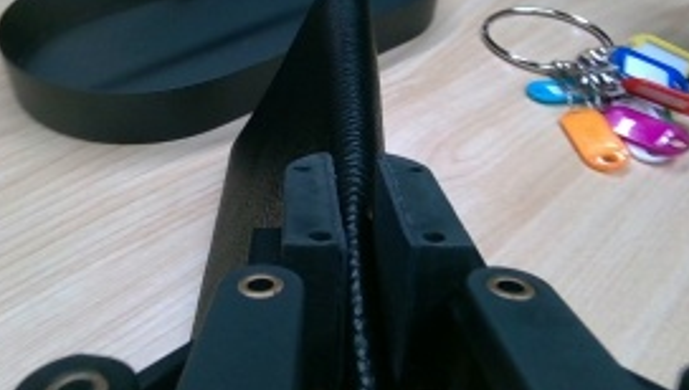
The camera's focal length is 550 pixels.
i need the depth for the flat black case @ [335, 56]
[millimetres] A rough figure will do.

Somewhere near 166 millimeters.

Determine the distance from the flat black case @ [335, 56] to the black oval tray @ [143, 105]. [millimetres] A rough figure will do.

Close to 122 millimeters.

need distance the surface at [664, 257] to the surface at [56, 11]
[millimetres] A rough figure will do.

Straight line: 351 millimeters.

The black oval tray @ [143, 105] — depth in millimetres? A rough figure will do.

It's roughly 248 millimeters from the lens.

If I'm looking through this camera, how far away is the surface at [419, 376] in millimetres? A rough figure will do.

Somewhere near 83 millimeters.

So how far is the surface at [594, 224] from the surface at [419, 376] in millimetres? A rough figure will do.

approx 198 millimeters

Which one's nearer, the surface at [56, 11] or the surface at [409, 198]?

The surface at [409, 198] is nearer the lens.

